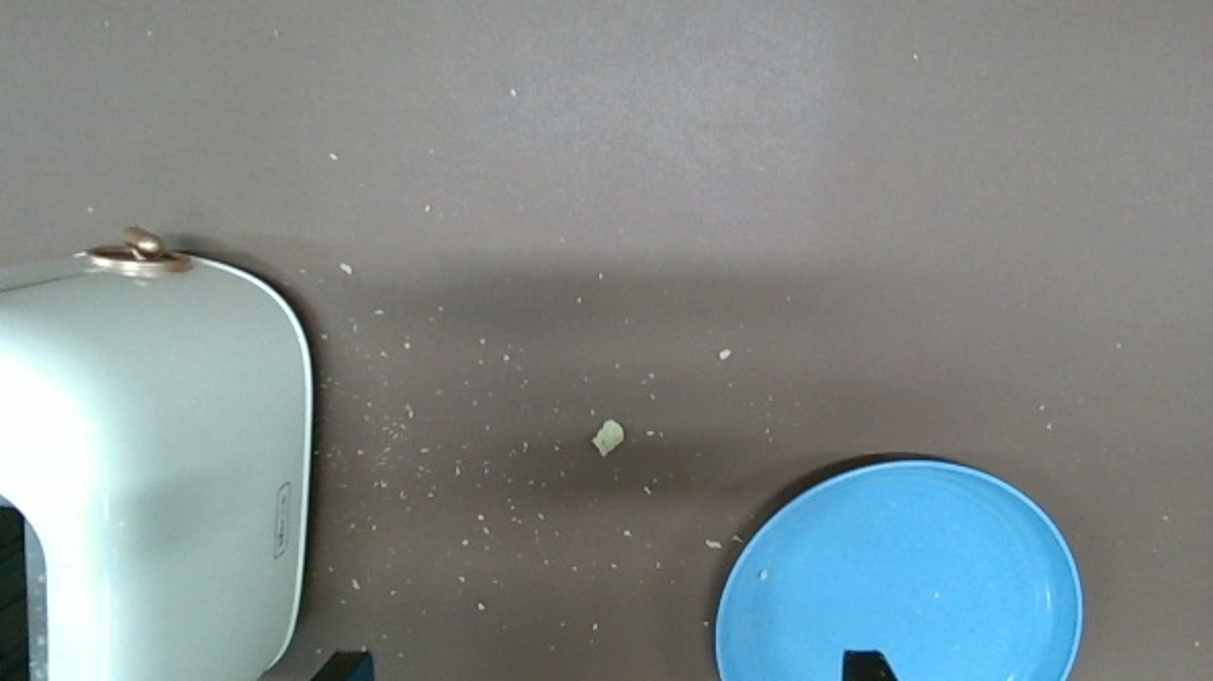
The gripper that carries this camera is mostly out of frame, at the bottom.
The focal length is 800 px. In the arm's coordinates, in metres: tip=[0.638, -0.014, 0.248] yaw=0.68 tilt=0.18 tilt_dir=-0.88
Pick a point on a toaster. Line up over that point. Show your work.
Toaster: at (156, 389)
Where the gripper would land: (640, 360)
Error right in the picture ~ -0.168 m
Error up in the picture ~ 0.026 m (measured in the arm's xy plane; from this camera angle, the point appears below the landing spot)
Picture right, in the arm's axes = (cos(yaw), sin(yaw)) = (cos(0.68), sin(0.68)) = (0.778, 0.629)
Picture up, in the arm's axes = (-sin(yaw), cos(yaw)) = (-0.629, 0.778)
Move = error right * picture right + error up * picture up = -0.168 * (0.778, 0.629) + 0.026 * (-0.629, 0.778) = (-0.147, -0.085) m
Goal = tip + move = (0.638, -0.014) + (-0.147, -0.085) = (0.491, -0.099) m
Length of the move = sqrt((-0.147)**2 + (-0.085)**2) = 0.170 m
Already lined up (within 0.02 m)? 0.170 >= 0.02, so no
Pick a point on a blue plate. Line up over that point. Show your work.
Blue plate: at (925, 563)
Where the gripper would land: (640, 360)
Error right in the picture ~ 0.154 m
Error up in the picture ~ -0.116 m
Picture right, in the arm's axes = (cos(yaw), sin(yaw)) = (cos(0.68), sin(0.68)) = (0.778, 0.629)
Picture up, in the arm's axes = (-sin(yaw), cos(yaw)) = (-0.629, 0.778)
Move = error right * picture right + error up * picture up = 0.154 * (0.778, 0.629) + (-0.116) * (-0.629, 0.778) = (0.193, 0.007) m
Goal = tip + move = (0.638, -0.014) + (0.193, 0.007) = (0.831, -0.007) m
Length of the move = sqrt(0.193**2 + 0.007**2) = 0.193 m
Already lined up (within 0.02 m)? 0.193 >= 0.02, so no
